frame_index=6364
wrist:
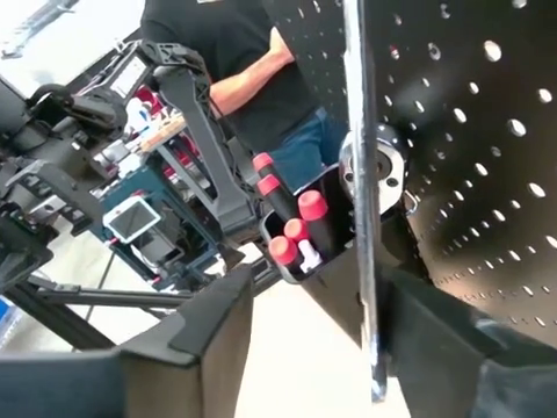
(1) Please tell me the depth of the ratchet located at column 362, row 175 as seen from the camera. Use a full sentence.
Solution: The distance from the camera to the ratchet located at column 362, row 175 comes out to 3.5 inches.
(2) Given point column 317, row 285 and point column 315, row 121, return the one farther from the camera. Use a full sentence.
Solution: In this photo, of point column 317, row 285 and point column 315, row 121, the more distant one is point column 315, row 121.
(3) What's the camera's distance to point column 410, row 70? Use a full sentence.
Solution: From the lens, point column 410, row 70 is about 5.8 inches away.
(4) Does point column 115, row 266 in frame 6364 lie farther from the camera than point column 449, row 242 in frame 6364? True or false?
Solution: True.
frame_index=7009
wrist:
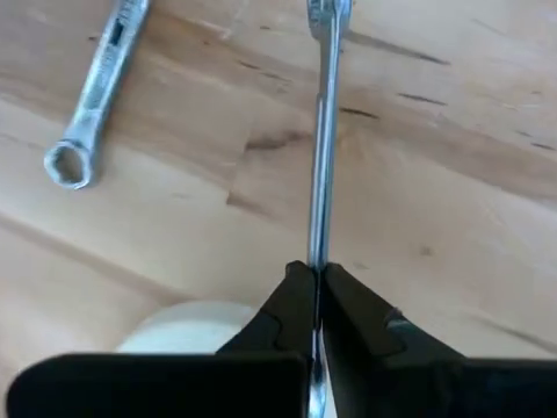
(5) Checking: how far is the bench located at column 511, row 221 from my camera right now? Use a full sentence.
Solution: From the viewpoint of this photo, the bench located at column 511, row 221 is 5.1 inches away.
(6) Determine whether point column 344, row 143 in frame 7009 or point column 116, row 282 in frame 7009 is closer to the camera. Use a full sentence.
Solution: Looking at point column 344, row 143 in frame 7009 and point column 116, row 282 in frame 7009, the camera sits closer to point column 344, row 143 in frame 7009.
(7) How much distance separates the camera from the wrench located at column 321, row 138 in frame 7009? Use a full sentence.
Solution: The distance from the camera to the wrench located at column 321, row 138 in frame 7009 is 5.3 inches.
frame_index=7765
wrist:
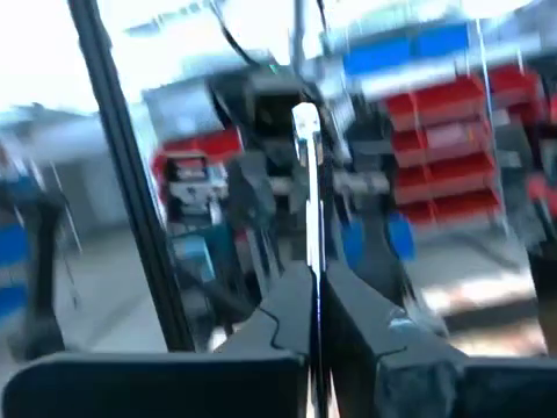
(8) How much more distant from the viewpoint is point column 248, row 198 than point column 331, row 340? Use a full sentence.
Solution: Point column 248, row 198 sits deeper in the scene than point column 331, row 340, by 8.1 inches.
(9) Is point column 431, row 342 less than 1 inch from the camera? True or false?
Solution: False.
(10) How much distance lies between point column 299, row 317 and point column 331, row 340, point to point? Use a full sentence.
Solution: The vector from point column 299, row 317 to point column 331, row 340 has a length of 0.9 inches.
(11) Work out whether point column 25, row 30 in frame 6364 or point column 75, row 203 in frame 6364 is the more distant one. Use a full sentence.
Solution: Of the two, point column 25, row 30 in frame 6364 and point column 75, row 203 in frame 6364, the farther is point column 25, row 30 in frame 6364.
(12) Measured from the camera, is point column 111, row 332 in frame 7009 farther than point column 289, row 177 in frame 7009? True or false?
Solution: True.
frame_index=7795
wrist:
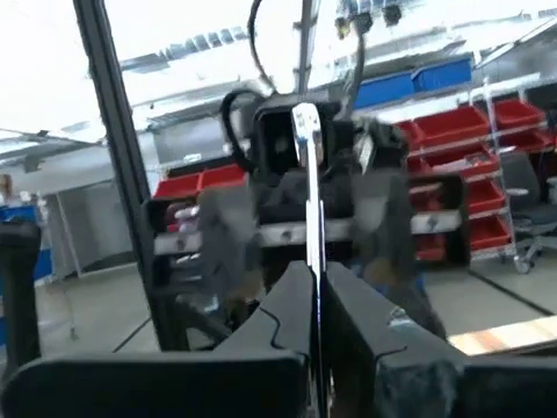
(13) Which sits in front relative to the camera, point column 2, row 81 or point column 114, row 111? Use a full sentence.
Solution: Between point column 2, row 81 and point column 114, row 111, the one closer to the camera is point column 114, row 111.
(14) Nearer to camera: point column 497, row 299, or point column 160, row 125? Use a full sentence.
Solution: Between point column 497, row 299 and point column 160, row 125, the one that comes first in depth is point column 497, row 299.
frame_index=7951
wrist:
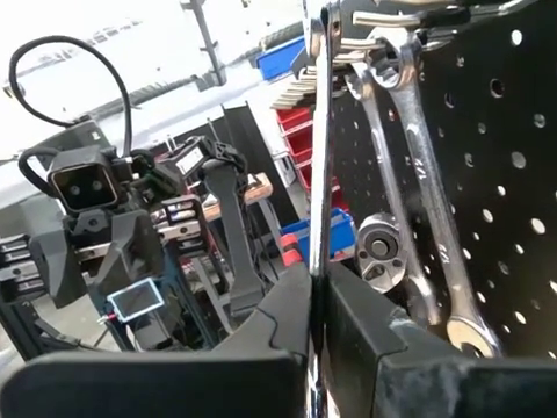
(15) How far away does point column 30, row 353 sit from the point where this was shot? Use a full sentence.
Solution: Seen from the camera, point column 30, row 353 lies at a depth of 23.3 inches.
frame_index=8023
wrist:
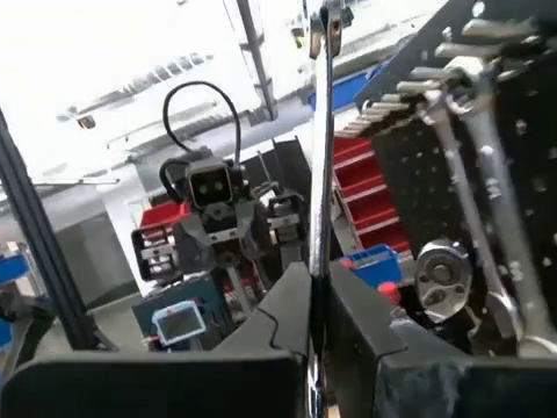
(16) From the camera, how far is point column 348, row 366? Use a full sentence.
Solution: The depth of point column 348, row 366 is 2.9 inches.
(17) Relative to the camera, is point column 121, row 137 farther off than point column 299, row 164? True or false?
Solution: True.
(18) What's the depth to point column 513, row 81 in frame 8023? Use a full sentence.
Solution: In camera coordinates, point column 513, row 81 in frame 8023 has a depth of 6.0 inches.
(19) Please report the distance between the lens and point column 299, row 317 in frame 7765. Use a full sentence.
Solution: From where the picture was taken, point column 299, row 317 in frame 7765 is about 2.8 inches away.
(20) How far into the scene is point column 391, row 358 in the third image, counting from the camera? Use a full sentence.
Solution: From the lens, point column 391, row 358 in the third image is about 2.3 inches away.
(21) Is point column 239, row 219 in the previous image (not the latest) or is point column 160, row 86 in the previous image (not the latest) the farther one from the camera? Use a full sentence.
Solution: Out of point column 239, row 219 in the previous image (not the latest) and point column 160, row 86 in the previous image (not the latest), the one further from the camera is point column 160, row 86 in the previous image (not the latest).
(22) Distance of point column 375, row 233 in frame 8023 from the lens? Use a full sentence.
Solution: From the lens, point column 375, row 233 in frame 8023 is about 131.3 inches away.
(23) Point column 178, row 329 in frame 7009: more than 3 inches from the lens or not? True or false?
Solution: True.
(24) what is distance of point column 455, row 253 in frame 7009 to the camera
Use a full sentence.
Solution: Along the camera's viewing axis, point column 455, row 253 in frame 7009 is 5.3 inches out.
